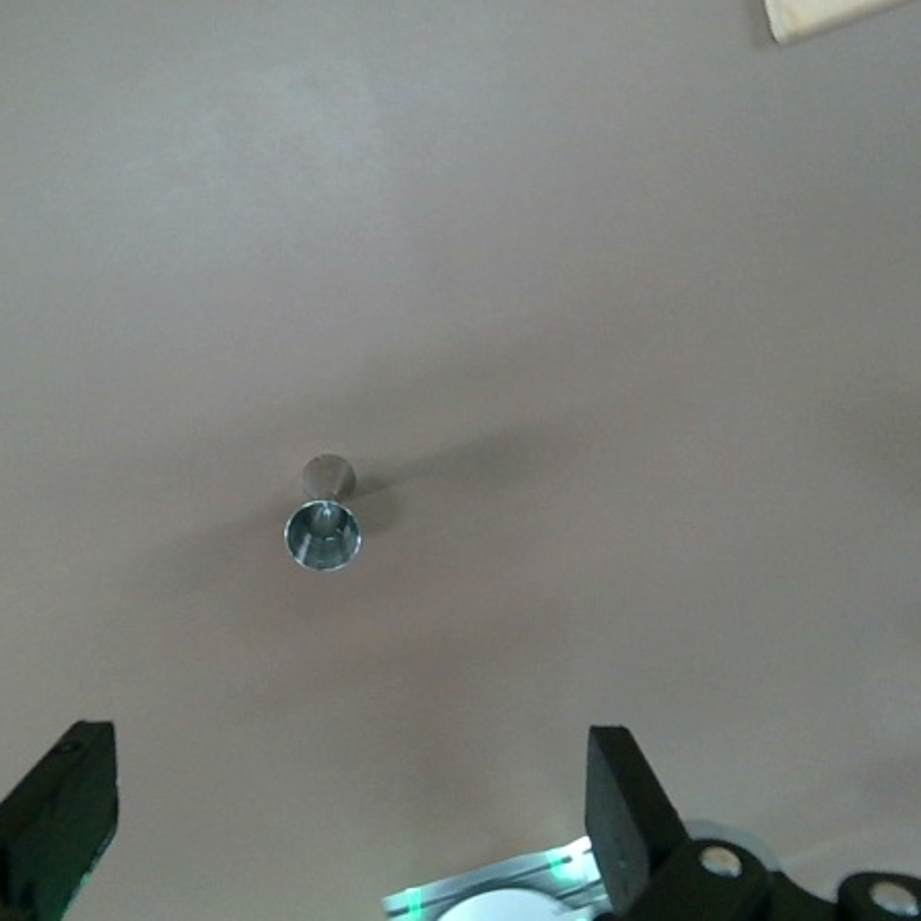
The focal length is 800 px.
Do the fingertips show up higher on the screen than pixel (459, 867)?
yes
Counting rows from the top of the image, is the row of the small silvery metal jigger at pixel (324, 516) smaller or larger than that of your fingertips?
smaller
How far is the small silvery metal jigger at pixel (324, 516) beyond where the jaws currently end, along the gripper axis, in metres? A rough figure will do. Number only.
0.35
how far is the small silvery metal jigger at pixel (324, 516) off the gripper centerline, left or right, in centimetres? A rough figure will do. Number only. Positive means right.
-4
